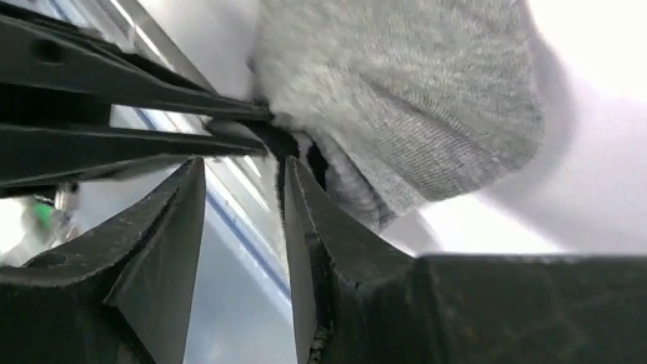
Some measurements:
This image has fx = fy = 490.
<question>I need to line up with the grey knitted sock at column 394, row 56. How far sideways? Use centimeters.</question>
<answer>For the grey knitted sock at column 394, row 56: 4 centimeters to the right.</answer>
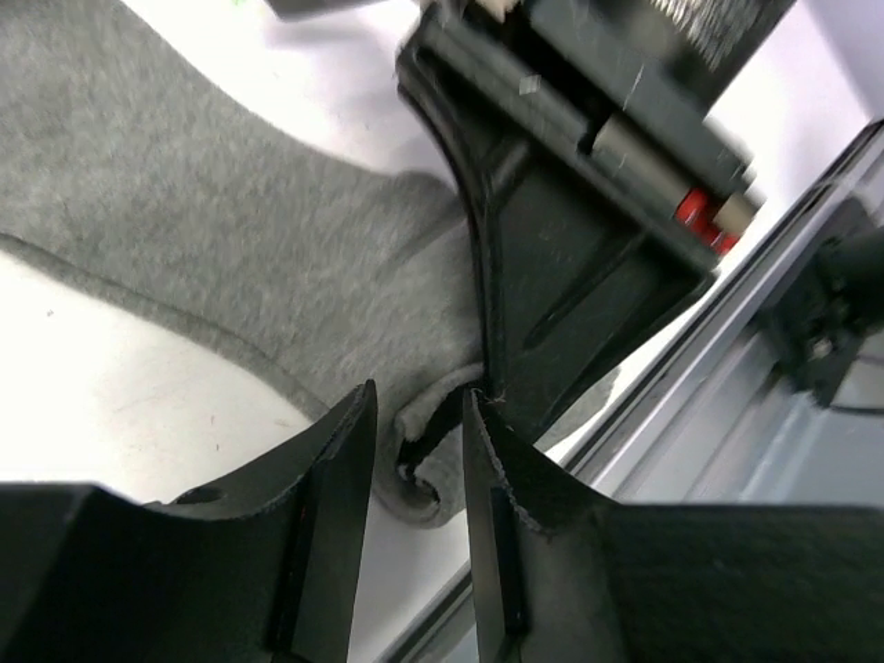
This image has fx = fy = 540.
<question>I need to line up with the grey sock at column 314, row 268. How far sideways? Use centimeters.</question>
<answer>For the grey sock at column 314, row 268: 4 centimeters to the left.</answer>
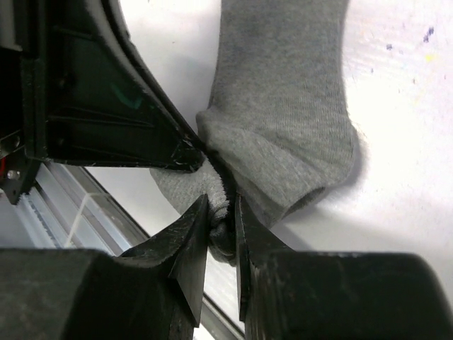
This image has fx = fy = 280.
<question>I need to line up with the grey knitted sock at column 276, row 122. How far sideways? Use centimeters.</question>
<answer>For the grey knitted sock at column 276, row 122: 3 centimeters to the right.</answer>
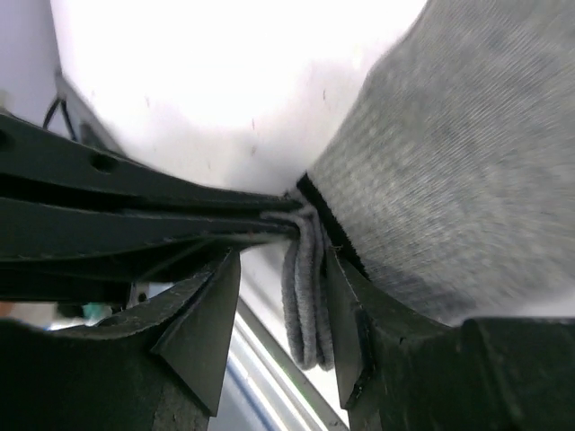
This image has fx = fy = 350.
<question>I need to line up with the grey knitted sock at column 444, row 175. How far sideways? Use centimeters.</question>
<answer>For the grey knitted sock at column 444, row 175: 5 centimeters to the right.</answer>
